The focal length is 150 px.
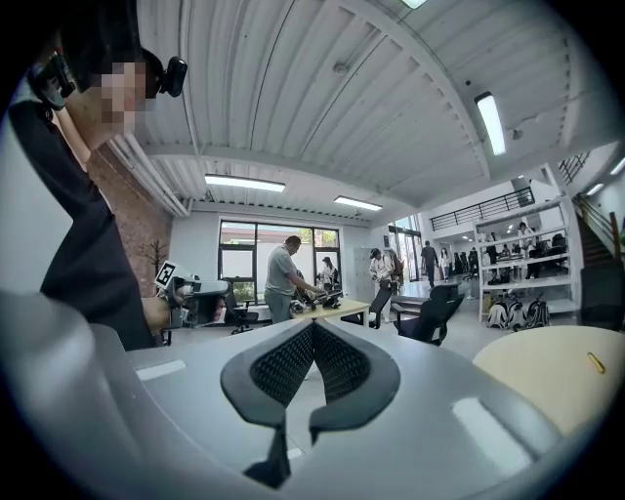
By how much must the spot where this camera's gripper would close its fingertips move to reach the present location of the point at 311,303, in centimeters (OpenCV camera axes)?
(-4.8, 65.7, 169.4)

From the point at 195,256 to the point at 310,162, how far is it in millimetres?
3228

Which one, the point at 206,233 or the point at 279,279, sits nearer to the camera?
the point at 279,279

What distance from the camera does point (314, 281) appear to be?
4.325 meters

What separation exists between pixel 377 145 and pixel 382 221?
3184 mm

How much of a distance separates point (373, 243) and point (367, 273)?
1.430m

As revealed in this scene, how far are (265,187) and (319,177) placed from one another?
87.7cm

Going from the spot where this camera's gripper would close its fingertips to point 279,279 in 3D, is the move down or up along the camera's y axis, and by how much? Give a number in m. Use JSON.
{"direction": "down", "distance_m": 0.334}

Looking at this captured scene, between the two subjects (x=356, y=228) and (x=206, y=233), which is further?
(x=356, y=228)

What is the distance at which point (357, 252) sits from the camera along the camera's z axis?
4.202 m

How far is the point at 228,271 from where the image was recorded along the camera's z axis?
337.5 cm

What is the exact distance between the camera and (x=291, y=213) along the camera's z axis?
3916mm

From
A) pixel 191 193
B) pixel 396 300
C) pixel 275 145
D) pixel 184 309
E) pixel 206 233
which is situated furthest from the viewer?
pixel 396 300

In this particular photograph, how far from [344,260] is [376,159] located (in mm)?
3102

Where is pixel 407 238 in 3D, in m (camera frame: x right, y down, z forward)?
(4.145, -0.382, 5.999)

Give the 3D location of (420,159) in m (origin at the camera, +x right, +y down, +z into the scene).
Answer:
(1.735, -1.450, 1.923)

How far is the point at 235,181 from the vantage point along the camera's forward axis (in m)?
1.865

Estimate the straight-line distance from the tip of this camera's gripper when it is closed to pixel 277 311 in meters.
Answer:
1.761

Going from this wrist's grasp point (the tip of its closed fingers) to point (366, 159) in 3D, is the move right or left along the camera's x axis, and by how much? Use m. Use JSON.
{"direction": "right", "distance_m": 0.817}

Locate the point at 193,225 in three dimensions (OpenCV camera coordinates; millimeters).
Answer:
(-2921, -533, 2942)

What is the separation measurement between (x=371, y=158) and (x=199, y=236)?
3.940 meters

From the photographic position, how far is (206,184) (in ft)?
7.554

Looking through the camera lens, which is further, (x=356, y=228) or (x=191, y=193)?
(x=356, y=228)

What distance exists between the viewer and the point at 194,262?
2.886m

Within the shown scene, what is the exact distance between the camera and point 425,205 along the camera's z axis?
336.0 cm

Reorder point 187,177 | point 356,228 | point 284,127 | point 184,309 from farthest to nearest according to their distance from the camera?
1. point 356,228
2. point 187,177
3. point 284,127
4. point 184,309

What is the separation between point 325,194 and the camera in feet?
10.539
